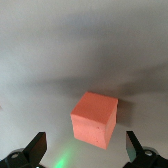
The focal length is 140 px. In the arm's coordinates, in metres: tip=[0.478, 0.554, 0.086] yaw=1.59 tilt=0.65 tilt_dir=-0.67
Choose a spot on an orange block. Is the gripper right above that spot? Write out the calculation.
Orange block: at (94, 119)
Spot straight below the gripper: (111, 91)
Gap right in the image ≈ -0.004 m
Gap up in the image ≈ -0.008 m
Image right, in the arm's axes = (cos(yaw), sin(yaw)) = (cos(1.59), sin(1.59)) = (-0.019, 1.000)
Image up, in the arm's axes = (-sin(yaw), cos(yaw)) = (-1.000, -0.019)
Move = gap right * image right + gap up * image up = -0.004 * (-0.019, 1.000) + (-0.008) * (-1.000, -0.019) = (0.008, -0.004) m
Target = tip + move = (0.478, 0.554) + (0.008, -0.004) = (0.486, 0.550) m
Length of the move = sqrt(0.008^2 + (-0.004)^2) = 0.009 m
Lined up (within 0.02 m)? 0.009 < 0.02, so yes
